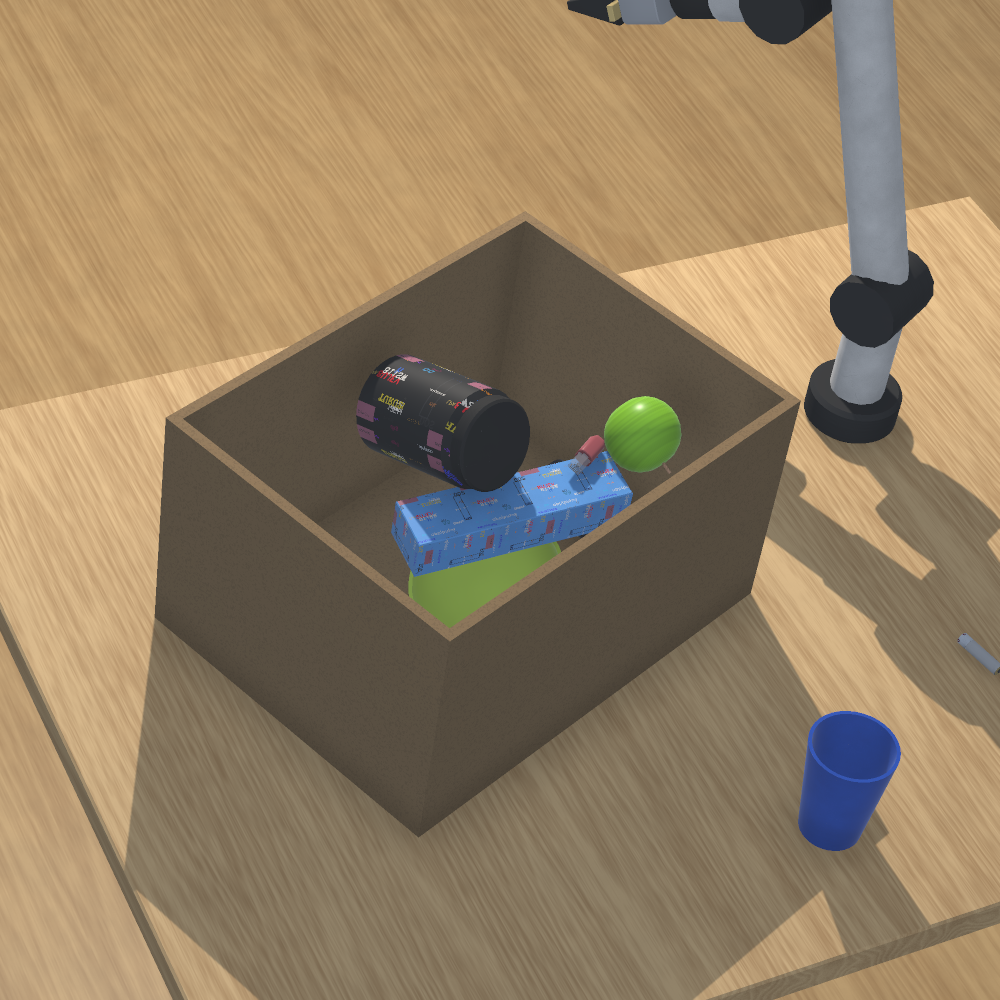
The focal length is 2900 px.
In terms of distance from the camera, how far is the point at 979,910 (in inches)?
87.66

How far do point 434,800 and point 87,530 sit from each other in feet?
1.35

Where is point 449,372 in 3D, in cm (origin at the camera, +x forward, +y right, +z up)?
(229.8, -4.0, 10.1)

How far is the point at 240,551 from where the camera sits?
2.20m

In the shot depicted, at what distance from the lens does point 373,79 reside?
4.24 metres

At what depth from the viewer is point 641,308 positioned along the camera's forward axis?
7.737ft

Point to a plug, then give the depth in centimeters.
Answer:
[587, 454], 231.5 centimeters

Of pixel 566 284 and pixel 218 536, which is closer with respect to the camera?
pixel 218 536

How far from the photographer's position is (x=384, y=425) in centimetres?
229.4

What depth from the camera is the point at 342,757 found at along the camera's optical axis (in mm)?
2234

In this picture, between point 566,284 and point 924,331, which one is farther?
point 924,331

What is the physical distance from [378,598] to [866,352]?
0.63 metres

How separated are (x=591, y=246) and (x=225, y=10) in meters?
0.72

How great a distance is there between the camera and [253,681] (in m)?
2.28

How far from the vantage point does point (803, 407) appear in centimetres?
261.9

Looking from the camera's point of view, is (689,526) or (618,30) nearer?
(689,526)

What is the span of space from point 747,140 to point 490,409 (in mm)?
2082

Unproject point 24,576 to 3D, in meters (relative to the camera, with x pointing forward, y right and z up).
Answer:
(2.354, -0.386, -0.062)

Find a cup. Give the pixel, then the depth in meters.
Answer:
[844,777], 2.178 meters
